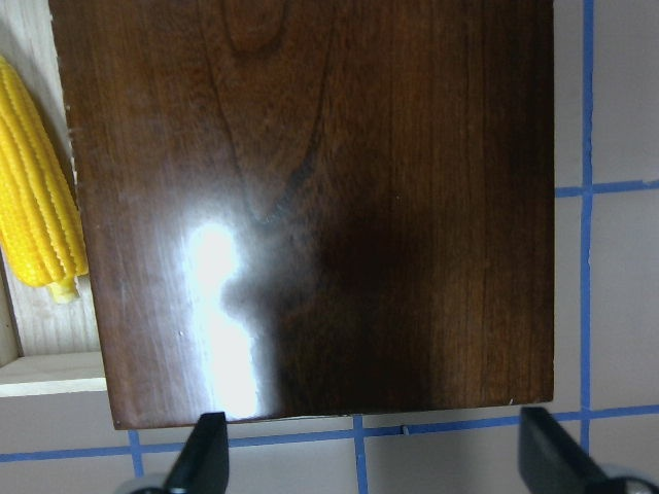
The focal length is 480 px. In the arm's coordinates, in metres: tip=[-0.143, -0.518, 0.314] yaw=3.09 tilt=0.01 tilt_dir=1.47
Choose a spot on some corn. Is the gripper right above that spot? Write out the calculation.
Corn: pixel (42, 242)
Spot straight below the gripper: (355, 325)
Offset right in the image ≈ -0.213 m
Offset up in the image ≈ 0.045 m
Image right, in the arm's axes = (cos(yaw), sin(yaw)) = (cos(3.09), sin(3.09)) = (-0.999, 0.052)
Image up, in the arm's axes = (-sin(yaw), cos(yaw)) = (-0.052, -0.999)
Move = offset right * image right + offset up * image up = -0.213 * (-0.999, 0.052) + 0.045 * (-0.052, -0.999) = (0.210, -0.056) m
New position = tip + move = (-0.143, -0.518) + (0.210, -0.056) = (0.067, -0.574) m
Length of the move = sqrt(0.210^2 + (-0.056)^2) = 0.217 m
Lined up (within 0.02 m)? 0.217 >= 0.02, so no
